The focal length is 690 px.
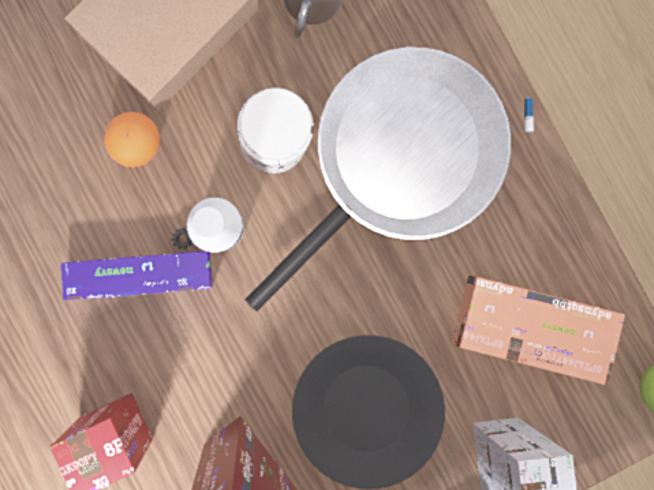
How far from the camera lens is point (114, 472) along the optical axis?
2.460 ft

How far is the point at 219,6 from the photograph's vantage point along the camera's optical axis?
0.815m

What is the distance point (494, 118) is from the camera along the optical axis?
88.8 centimetres

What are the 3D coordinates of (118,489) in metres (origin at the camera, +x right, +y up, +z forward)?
(-0.270, -0.316, 0.877)

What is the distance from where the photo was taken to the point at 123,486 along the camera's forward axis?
0.878 meters

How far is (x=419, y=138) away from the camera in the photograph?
0.908 meters

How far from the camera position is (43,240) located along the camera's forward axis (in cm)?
86.5

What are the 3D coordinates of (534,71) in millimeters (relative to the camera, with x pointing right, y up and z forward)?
(514, 434, 1763)

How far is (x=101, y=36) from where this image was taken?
0.802 m

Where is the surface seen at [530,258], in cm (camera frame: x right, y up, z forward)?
(26.2, -1.7, 92.7)

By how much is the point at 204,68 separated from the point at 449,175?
0.350m

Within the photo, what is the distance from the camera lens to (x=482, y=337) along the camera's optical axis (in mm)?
882

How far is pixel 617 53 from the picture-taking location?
178.4cm

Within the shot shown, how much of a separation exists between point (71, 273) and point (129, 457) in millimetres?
237

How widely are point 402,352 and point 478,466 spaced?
0.179 meters
